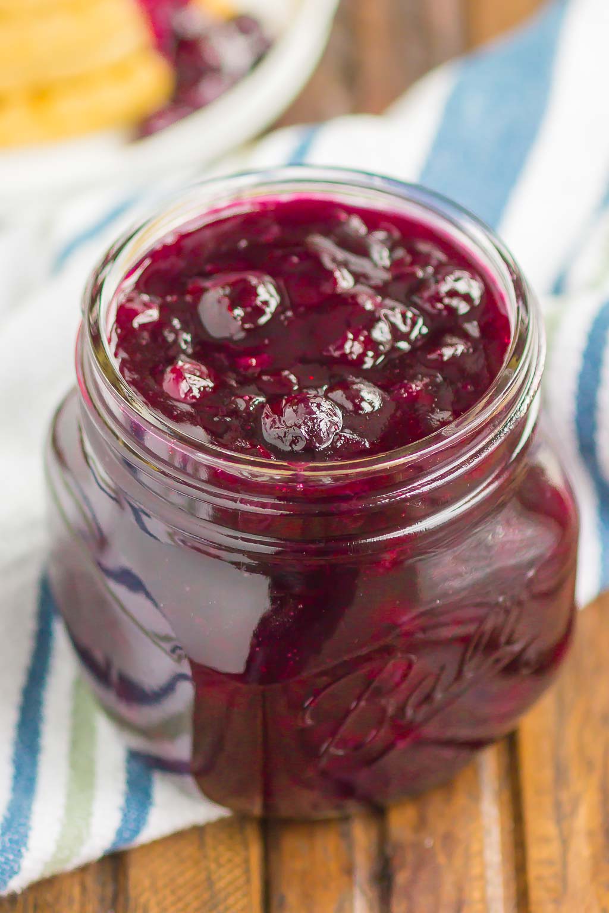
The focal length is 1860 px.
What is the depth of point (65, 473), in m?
0.31
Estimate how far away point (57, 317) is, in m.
0.37
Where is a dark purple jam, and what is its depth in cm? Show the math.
Location: (308, 330)
Endpoints: (114, 330), (508, 332)
Size in pixels = sqrt((508 - 114)^2 + (332 - 330)^2) = 394 px
Actual size: about 6.0 cm
Depth = focal length * actual size / size in pixels = 1860 * 6.0 / 394 = 28.3 cm
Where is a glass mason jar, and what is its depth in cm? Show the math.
Location: (311, 560)
Endpoints: (78, 337), (494, 739)
Size in pixels = sqrt((494 - 78)^2 + (739 - 337)^2) = 578 px
Actual size: about 8.9 cm
Depth = focal length * actual size / size in pixels = 1860 * 8.9 / 578 = 28.6 cm
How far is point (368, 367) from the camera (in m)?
0.28
